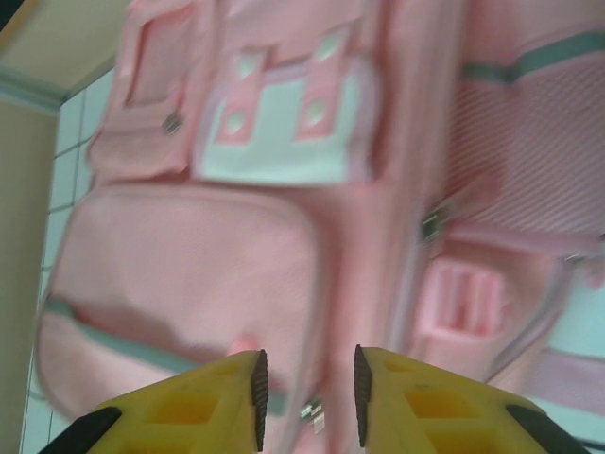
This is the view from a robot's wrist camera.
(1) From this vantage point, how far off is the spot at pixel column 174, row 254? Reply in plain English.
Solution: Relative to the camera, the spot at pixel column 174, row 254 sits at a depth of 21.9 cm.
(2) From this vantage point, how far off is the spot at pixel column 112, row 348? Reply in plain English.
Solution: Relative to the camera, the spot at pixel column 112, row 348 sits at a depth of 21.9 cm.
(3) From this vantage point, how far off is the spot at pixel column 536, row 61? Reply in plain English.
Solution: Relative to the camera, the spot at pixel column 536, row 61 sits at a depth of 15.8 cm.
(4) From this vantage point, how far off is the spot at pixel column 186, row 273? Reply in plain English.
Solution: Relative to the camera, the spot at pixel column 186, row 273 sits at a depth of 20.9 cm.
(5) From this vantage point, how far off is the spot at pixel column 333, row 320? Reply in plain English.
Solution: Relative to the camera, the spot at pixel column 333, row 320 sits at a depth of 16.9 cm.
